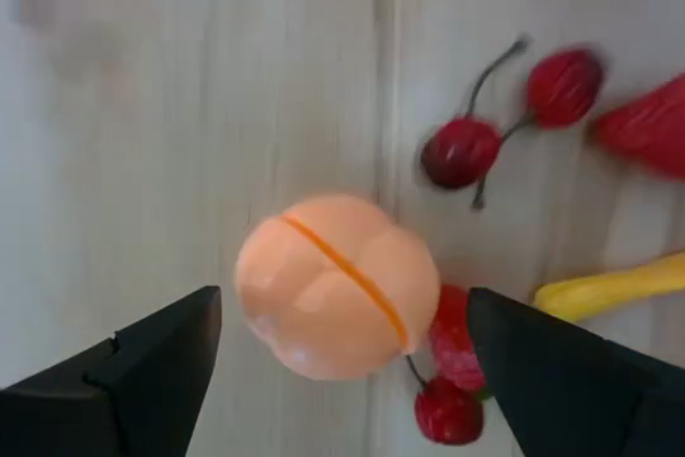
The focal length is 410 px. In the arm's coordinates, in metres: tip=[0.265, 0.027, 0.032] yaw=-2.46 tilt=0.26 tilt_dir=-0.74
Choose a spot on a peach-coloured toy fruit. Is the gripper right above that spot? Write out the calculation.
Peach-coloured toy fruit: at (336, 286)
Where the gripper would land: (345, 303)
Error right in the image ≈ -0.003 m
Error up in the image ≈ 0.008 m
Image right, in the arm's axes = (cos(yaw), sin(yaw)) = (cos(-2.46), sin(-2.46)) = (-0.777, -0.630)
Image up, in the arm's axes = (-sin(yaw), cos(yaw)) = (0.630, -0.777)
Move = error right · image right + error up · image up = -0.003 · (-0.777, -0.630) + 0.008 · (0.630, -0.777) = (0.007, -0.004) m
Target = tip + move = (0.265, 0.027) + (0.007, -0.004) = (0.272, 0.023) m
Length of the move = √(0.007² + (-0.004)²) = 0.008 m
Lined up (within 0.02 m)? 0.008 < 0.02, so yes
